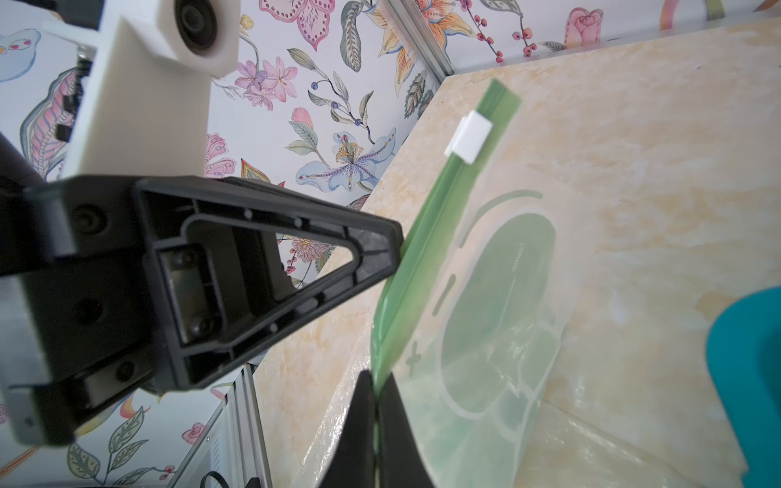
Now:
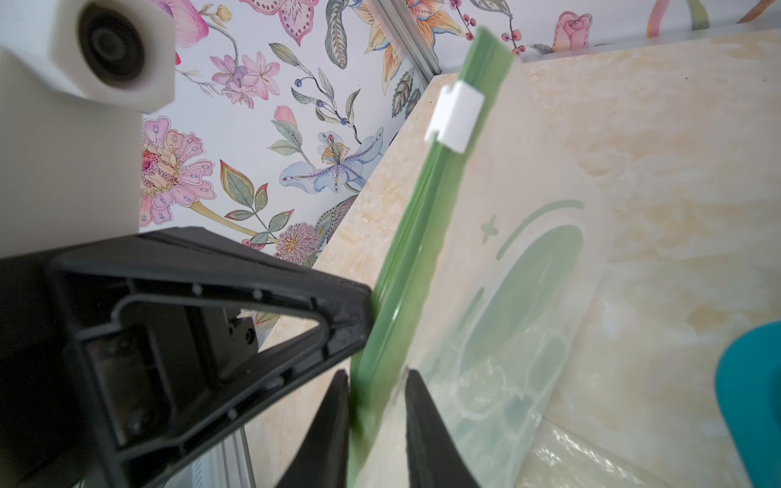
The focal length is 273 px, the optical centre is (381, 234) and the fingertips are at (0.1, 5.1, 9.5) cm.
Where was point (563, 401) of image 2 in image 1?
[567, 384]
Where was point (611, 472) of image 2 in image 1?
[614, 453]
